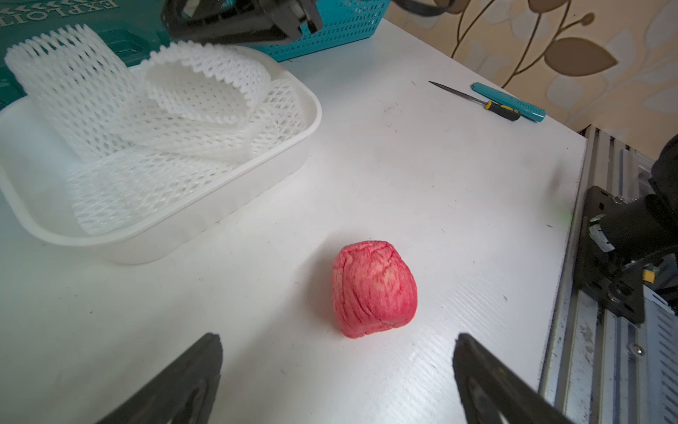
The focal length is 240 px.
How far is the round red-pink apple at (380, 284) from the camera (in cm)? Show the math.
Physical size ≈ 6.4 cm
Edge pixels: (331, 297), (413, 276)
Size in the image = sqrt((413 - 331)^2 + (297 - 276)^2) = 85 px
Depth = focal length * physical size / size in the image = 240 * 6.4 / 85 = 18.1 cm
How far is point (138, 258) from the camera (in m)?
0.195
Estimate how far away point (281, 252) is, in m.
0.232
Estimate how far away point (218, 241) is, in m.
0.226
